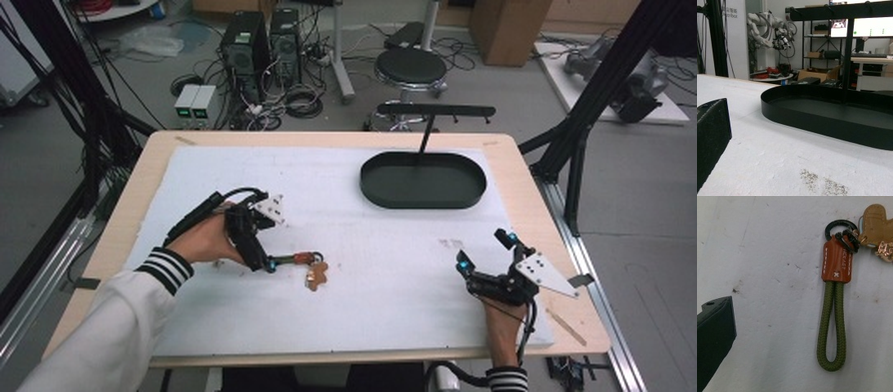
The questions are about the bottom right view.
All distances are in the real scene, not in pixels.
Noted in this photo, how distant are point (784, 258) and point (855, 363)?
0.342 feet

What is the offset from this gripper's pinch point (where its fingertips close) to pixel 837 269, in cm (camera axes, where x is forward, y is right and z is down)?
(2.4, 1.9, -2.6)

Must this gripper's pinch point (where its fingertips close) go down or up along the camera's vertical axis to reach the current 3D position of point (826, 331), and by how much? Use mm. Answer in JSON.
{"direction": "down", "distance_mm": 22}

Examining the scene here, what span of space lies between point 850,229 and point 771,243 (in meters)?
0.070

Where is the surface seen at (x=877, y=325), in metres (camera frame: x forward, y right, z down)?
(0.137, 0.065, 0.025)

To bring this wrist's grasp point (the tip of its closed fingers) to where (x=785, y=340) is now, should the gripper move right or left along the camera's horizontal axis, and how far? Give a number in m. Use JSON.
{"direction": "left", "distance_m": 0.021}

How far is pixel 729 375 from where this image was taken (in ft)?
0.469

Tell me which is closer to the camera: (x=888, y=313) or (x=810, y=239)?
(x=888, y=313)

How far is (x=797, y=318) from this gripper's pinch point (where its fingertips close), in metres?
0.038

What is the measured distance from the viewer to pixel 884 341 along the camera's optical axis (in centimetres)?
13.4

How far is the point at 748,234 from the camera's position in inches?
6.54

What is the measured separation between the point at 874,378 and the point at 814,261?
0.104m

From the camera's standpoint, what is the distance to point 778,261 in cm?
15.7

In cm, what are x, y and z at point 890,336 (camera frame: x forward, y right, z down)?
(13.4, 7.4, 3.3)

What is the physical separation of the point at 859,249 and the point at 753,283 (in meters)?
0.096

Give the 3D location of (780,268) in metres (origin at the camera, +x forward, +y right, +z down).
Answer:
(0.156, -0.012, -0.023)

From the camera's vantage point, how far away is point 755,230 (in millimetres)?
166

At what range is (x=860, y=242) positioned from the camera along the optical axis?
13.9 centimetres

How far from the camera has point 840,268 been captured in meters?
0.136

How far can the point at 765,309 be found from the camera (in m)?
0.150

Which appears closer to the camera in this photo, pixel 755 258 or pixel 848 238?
pixel 848 238

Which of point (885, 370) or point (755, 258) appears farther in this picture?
point (755, 258)

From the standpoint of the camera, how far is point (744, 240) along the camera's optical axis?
166 mm

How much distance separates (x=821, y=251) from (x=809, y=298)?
4.3cm

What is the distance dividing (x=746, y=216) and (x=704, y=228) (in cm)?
4.3
